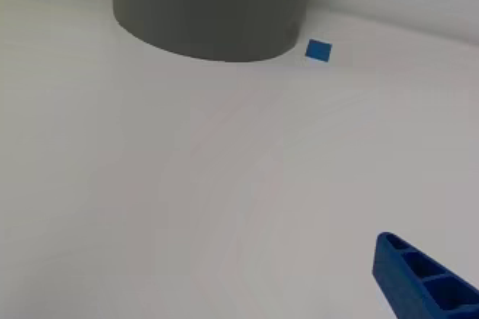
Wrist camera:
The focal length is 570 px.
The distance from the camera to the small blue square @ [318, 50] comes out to 46 cm.
